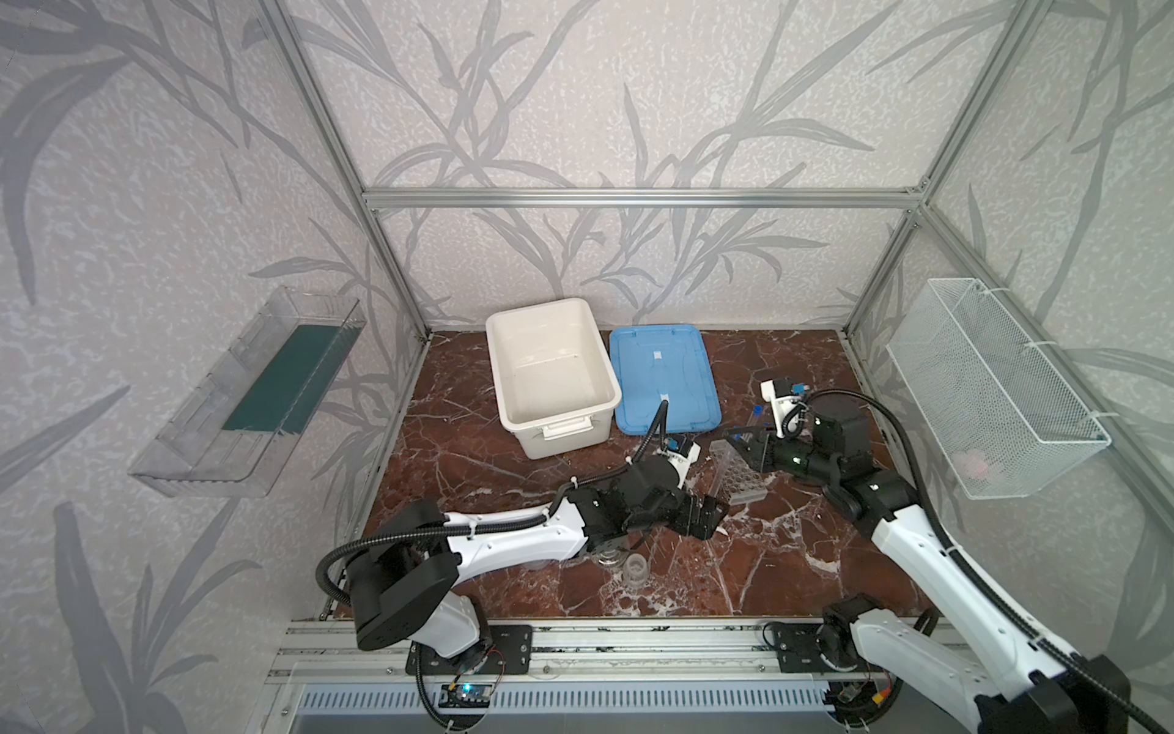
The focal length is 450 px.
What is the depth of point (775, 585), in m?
0.821
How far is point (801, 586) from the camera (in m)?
0.823
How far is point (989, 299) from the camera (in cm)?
78.2
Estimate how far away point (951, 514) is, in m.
0.923
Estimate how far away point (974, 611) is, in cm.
44.3
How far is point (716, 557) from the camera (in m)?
0.855
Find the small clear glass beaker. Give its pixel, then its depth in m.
(636, 577), 0.824 m
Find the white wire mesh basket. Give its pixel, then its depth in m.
(1003, 414), 0.645 m
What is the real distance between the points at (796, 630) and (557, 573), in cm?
42.7
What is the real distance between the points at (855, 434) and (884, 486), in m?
0.070
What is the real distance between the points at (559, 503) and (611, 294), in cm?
72.8
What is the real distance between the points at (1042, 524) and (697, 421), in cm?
61.0
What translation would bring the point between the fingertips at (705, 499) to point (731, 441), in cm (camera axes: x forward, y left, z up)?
-2.8, -3.7, 10.4
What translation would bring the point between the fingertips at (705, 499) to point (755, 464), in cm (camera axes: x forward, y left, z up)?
-10.5, -5.4, 8.3
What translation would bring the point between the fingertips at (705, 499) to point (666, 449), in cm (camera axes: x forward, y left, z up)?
-7.9, 7.8, 10.0
